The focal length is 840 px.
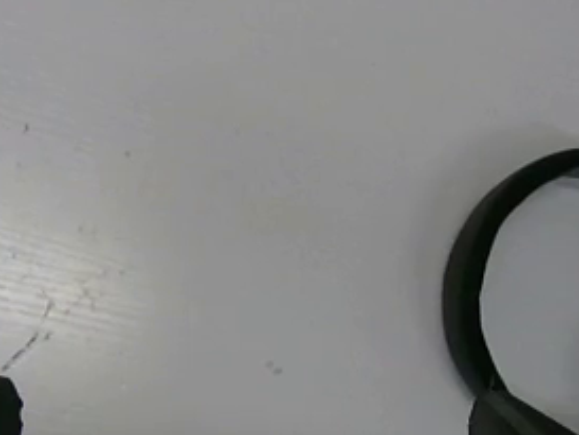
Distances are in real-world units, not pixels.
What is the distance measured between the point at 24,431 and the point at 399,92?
272 millimetres

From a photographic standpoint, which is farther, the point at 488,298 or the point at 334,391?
the point at 488,298

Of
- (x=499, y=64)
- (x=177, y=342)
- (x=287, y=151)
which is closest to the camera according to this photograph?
(x=177, y=342)

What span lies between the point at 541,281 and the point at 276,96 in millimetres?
185

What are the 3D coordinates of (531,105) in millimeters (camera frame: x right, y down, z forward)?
(142, -65, 503)

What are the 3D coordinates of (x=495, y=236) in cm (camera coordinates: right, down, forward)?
(11.2, 1.1, 45.7)

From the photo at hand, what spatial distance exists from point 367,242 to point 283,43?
0.118m

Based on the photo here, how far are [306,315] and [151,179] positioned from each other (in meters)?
0.107

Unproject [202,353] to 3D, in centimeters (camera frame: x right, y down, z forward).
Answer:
(-4.5, 7.0, 42.2)

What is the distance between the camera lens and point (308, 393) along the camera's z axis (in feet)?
1.422

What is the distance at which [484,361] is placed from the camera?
442mm

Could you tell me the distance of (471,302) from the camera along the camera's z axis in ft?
1.463

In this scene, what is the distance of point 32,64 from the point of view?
0.426m

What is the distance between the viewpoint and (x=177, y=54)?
44.8 cm

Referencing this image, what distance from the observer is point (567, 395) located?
0.475 m

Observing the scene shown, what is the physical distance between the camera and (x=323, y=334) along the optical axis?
0.442 metres

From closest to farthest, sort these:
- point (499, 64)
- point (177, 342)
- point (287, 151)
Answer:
point (177, 342) < point (287, 151) < point (499, 64)

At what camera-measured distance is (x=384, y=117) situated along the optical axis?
475 mm

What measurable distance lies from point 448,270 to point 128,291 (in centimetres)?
17.5

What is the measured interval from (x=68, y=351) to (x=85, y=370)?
0.041ft

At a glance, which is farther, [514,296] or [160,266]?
[514,296]

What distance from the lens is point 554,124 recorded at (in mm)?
506
